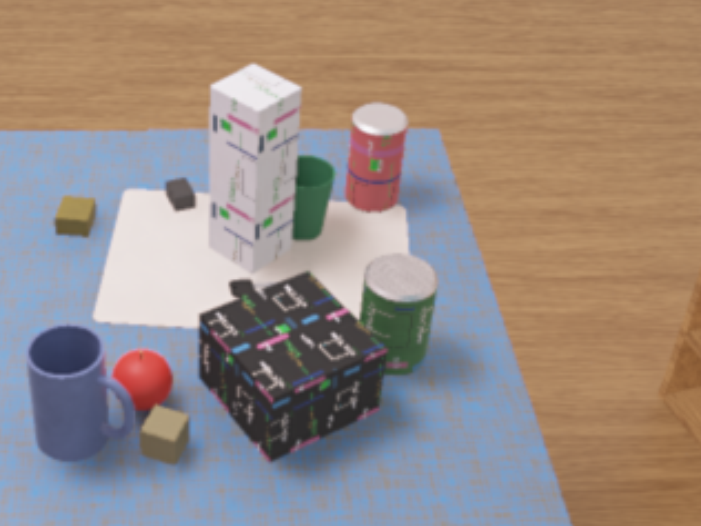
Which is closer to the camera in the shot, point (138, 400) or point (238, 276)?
point (138, 400)

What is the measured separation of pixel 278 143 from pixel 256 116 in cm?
5.8

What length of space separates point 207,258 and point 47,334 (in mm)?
303

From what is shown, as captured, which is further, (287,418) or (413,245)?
(413,245)

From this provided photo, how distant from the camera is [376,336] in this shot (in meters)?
1.192

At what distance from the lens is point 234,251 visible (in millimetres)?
1331

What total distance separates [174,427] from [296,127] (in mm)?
359

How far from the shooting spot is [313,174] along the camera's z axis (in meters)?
1.385

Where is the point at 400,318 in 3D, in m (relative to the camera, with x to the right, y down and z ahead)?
(0.049, 0.055, 1.168)

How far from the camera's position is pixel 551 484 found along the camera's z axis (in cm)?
113.2

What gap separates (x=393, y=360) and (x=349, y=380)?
0.096 metres

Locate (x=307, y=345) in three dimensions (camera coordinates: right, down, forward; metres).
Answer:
(-0.042, 0.078, 1.120)

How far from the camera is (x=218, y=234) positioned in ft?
4.380

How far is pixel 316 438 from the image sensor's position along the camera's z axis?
3.748 feet

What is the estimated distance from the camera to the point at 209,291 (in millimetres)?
1301

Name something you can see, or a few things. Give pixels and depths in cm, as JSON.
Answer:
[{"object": "cup", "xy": [311, 198], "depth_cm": 133.6}, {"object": "box", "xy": [251, 167], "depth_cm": 124.0}, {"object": "mug", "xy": [72, 400], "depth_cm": 104.7}, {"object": "block", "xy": [76, 216], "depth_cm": 134.5}]

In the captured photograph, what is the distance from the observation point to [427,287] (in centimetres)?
116.8
